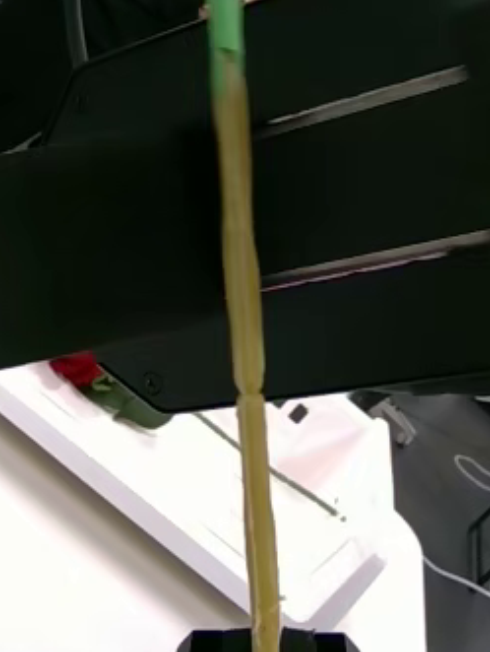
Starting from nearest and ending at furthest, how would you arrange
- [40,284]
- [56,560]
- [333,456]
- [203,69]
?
[40,284] < [203,69] < [56,560] < [333,456]

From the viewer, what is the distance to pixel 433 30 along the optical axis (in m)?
0.109

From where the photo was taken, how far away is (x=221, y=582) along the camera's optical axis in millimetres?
579

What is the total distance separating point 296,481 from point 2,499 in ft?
1.144

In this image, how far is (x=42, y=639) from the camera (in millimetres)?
471

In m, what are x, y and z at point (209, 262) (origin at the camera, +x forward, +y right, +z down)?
(0.107, -0.005, -0.009)

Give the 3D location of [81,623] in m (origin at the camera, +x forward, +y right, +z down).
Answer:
(0.503, -0.102, 0.186)

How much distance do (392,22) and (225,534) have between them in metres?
0.601

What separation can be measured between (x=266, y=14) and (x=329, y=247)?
39 millimetres

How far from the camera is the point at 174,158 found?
102 mm

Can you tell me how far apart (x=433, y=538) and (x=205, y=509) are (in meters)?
2.568

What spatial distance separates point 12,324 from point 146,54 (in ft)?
0.189

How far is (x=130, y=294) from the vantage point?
0.333 feet

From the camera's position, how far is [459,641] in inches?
100.60

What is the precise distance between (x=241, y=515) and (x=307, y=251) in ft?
2.024

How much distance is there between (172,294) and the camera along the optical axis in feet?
0.342

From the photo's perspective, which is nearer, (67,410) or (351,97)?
(351,97)

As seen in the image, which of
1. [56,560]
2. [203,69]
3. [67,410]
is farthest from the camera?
[67,410]

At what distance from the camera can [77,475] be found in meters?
0.577

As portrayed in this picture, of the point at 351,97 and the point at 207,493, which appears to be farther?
the point at 207,493

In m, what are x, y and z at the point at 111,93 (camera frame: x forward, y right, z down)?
(0.134, -0.023, -0.041)

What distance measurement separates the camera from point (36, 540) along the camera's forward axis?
1.739ft

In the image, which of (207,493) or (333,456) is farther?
(333,456)
